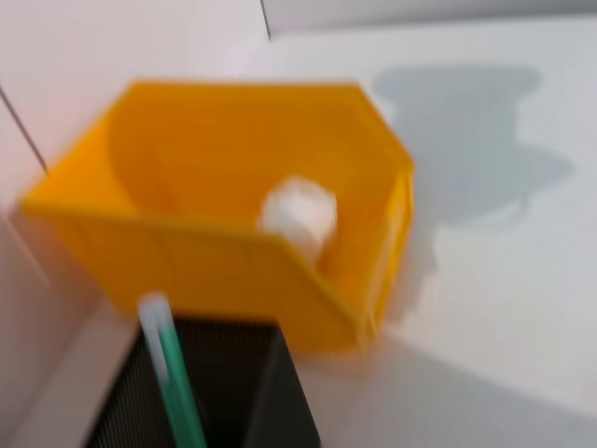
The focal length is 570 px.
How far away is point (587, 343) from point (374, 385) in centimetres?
12.1

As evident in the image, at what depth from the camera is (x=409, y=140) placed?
477 mm

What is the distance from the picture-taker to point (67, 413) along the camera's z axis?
359mm

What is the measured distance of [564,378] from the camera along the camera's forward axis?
0.311 meters

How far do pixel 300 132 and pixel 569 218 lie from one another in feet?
0.626

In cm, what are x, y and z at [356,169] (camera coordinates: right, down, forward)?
(4.4, -4.0, 39.2)

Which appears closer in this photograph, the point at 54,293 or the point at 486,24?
the point at 54,293

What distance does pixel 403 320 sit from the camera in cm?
35.7

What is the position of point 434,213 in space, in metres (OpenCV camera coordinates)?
(0.103, -0.010, 0.415)

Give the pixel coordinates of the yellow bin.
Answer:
(176,252)

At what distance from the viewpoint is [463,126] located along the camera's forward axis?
476 millimetres

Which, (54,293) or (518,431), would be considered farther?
(54,293)

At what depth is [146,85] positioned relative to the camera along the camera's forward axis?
401 millimetres

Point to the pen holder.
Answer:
(232, 393)

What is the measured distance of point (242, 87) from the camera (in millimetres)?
384

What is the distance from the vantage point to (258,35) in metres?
0.658

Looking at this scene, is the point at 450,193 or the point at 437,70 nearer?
the point at 450,193

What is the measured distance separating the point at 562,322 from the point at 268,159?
0.712 ft

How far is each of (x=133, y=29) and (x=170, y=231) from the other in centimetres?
25.1
